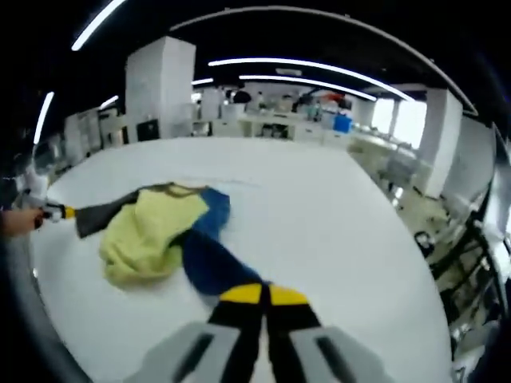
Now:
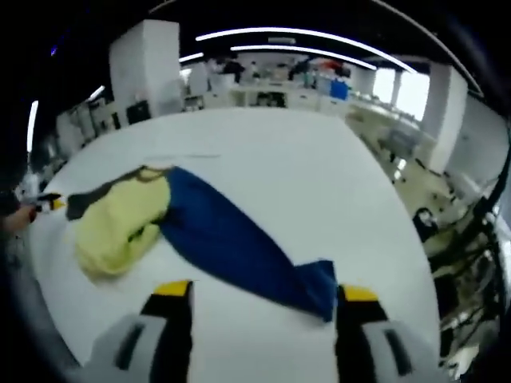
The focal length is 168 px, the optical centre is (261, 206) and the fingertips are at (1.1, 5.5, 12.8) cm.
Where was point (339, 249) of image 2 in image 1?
[354, 270]
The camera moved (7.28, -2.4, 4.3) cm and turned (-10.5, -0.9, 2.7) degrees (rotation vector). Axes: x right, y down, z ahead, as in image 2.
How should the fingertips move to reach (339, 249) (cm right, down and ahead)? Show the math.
In image 1: (354, 270)
Lens distortion: too large to triangulate
Depth by eye ≈ 22.1 cm
Right of the camera ≈ 11.3 cm
Down from the camera ≈ 6.2 cm
From the fingertips = (right, down, depth) - fingertips = (11.3, 6.2, 22.1) - (1.1, 5.5, 12.8) = (10.2, 0.7, 9.3) cm
Between the fingers? no
